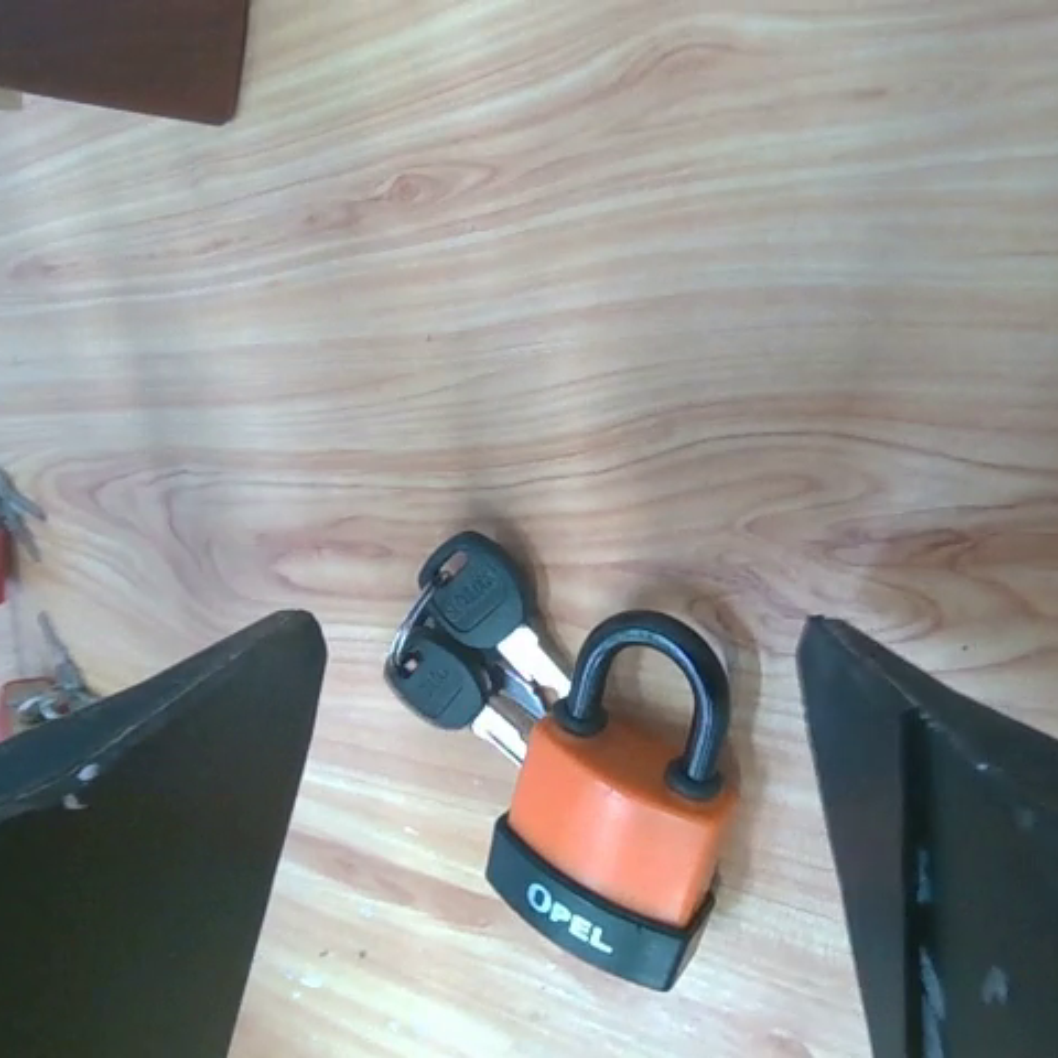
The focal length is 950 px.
Give me the width of the small orange padlock located at column 613, row 827, please. No need to be exact.
Answer: 4 cm
Checking: how far is the small orange padlock located at column 613, row 827 from my camera right now? No need to be exact.
Answer: 18 cm
